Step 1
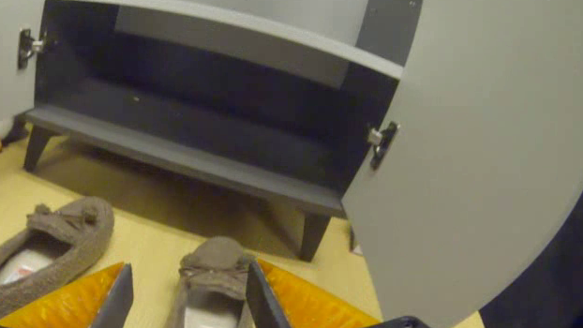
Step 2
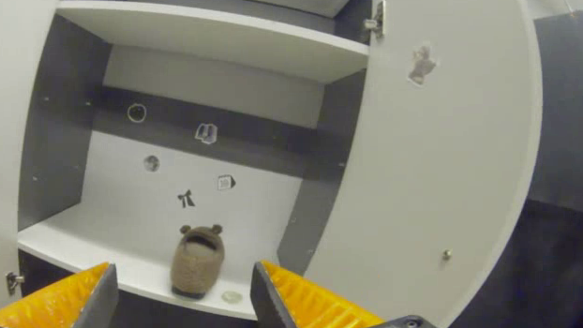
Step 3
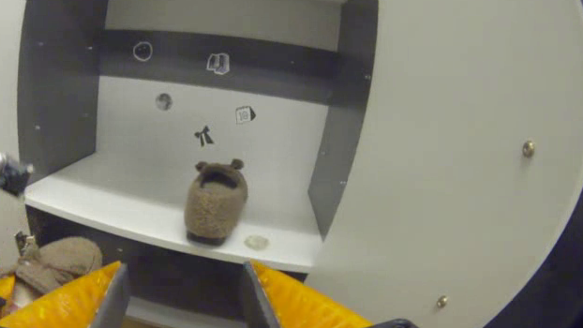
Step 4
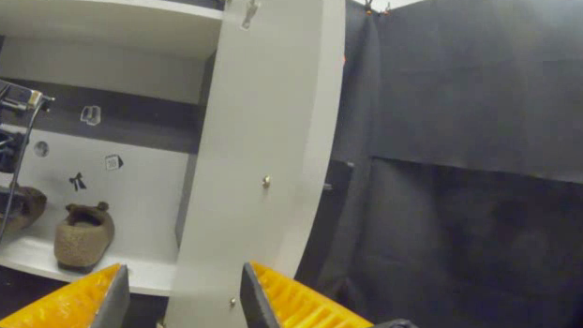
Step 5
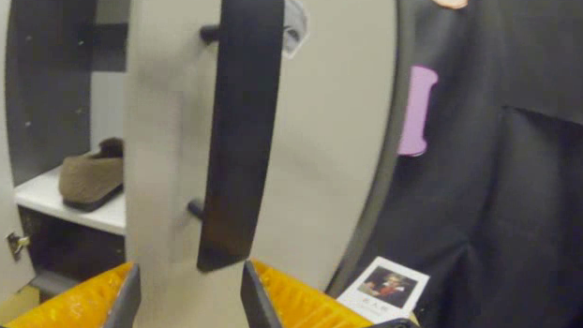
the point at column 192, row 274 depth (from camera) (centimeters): 22.0
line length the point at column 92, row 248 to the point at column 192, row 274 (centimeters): 43.1
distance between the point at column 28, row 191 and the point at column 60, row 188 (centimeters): 9.2
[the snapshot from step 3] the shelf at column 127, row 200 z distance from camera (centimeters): 43.1
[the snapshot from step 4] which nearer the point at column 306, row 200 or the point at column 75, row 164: point at column 306, row 200
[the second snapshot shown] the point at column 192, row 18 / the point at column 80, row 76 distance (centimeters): 30.6
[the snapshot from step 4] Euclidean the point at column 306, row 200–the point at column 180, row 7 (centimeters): 36.4
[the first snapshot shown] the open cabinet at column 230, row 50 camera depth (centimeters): 53.4
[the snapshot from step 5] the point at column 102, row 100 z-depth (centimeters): 53.5
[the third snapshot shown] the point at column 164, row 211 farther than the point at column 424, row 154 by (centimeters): 23.0
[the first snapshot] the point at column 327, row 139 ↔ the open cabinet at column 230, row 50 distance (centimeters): 26.9
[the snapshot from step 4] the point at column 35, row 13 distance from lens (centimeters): 30.0
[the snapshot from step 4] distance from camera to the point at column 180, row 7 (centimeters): 34.4
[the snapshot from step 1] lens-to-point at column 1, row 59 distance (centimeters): 19.9
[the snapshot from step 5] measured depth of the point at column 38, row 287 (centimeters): 34.1
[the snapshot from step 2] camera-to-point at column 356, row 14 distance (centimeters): 46.4
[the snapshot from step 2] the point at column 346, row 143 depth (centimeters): 46.1
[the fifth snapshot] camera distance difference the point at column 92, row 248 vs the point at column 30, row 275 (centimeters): 15.4
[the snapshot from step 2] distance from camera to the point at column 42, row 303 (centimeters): 7.4
